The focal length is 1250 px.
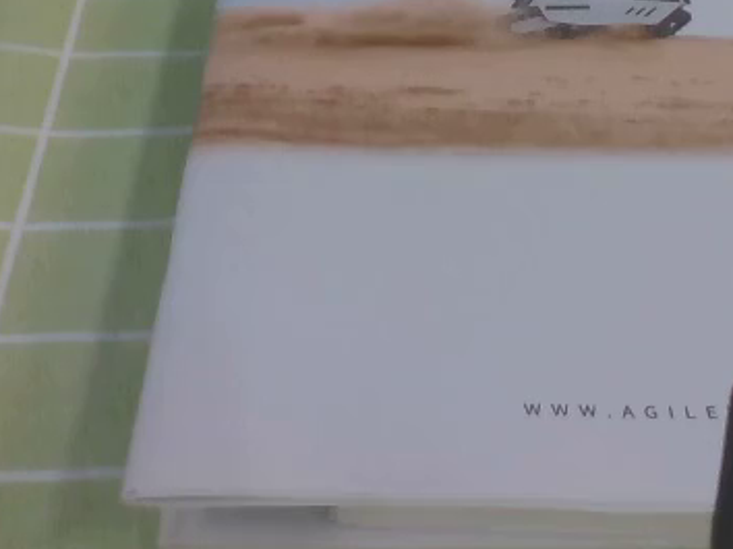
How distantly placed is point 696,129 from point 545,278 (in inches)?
2.71

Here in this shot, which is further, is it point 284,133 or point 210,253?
point 284,133

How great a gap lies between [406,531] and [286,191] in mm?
91

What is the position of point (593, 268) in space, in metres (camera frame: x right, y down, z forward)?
(0.051, -0.001, 0.284)

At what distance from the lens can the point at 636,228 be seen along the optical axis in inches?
11.55

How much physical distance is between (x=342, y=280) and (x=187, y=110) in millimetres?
106

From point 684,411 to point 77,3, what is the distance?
0.247 meters

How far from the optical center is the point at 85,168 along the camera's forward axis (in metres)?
0.344

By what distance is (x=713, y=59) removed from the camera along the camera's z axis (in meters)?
0.342

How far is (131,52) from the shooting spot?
38.5cm

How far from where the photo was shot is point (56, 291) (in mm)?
310

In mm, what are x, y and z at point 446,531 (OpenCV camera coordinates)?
(16, 50, 251)

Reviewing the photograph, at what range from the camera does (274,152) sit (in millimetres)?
313

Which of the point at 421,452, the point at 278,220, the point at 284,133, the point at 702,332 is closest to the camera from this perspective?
the point at 421,452

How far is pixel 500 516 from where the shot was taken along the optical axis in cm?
24.5

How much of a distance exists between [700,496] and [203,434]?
9.6 cm

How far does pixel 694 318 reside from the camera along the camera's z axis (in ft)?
0.898

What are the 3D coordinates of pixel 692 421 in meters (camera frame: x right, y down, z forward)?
(0.065, 0.029, 0.253)

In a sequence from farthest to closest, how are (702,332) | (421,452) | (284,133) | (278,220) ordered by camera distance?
(284,133) > (278,220) > (702,332) > (421,452)

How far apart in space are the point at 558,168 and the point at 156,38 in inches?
5.83

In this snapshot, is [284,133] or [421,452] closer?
[421,452]

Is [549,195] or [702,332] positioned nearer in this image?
[702,332]

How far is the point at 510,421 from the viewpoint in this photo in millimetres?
254
